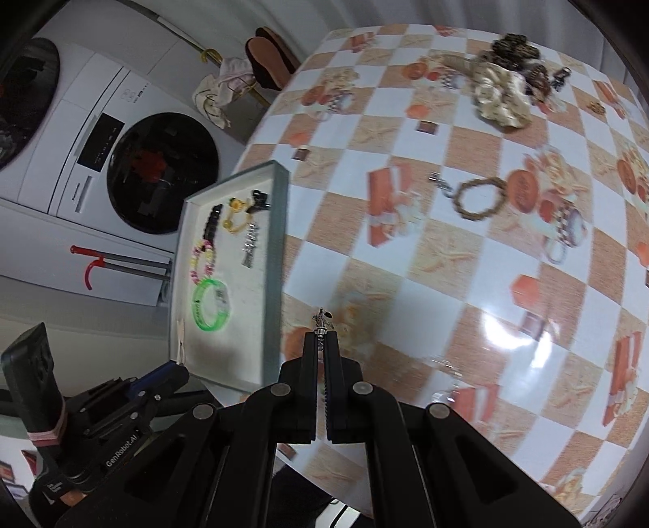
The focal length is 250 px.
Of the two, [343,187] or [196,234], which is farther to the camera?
[196,234]

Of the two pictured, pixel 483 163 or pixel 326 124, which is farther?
pixel 326 124

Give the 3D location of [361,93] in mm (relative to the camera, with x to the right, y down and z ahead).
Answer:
(67, -280, 301)

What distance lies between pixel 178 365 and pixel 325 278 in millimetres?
176

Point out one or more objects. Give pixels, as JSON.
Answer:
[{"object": "small chain", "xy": [321, 319]}]

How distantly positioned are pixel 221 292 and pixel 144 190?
731 mm

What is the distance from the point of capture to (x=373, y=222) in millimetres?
259

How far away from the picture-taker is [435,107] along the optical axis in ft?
0.79

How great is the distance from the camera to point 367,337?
9.43 inches

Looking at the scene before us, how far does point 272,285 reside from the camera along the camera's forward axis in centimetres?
28.0

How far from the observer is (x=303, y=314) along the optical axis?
11.02 inches

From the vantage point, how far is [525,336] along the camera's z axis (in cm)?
16.4

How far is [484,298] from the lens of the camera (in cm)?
19.1

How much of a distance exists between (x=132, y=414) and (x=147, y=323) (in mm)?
843

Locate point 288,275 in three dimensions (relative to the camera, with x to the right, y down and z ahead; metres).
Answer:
(-0.035, -0.001, 0.299)

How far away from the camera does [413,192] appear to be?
9.51 inches

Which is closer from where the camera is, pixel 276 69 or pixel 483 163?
pixel 483 163

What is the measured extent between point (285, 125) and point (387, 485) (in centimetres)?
44.1
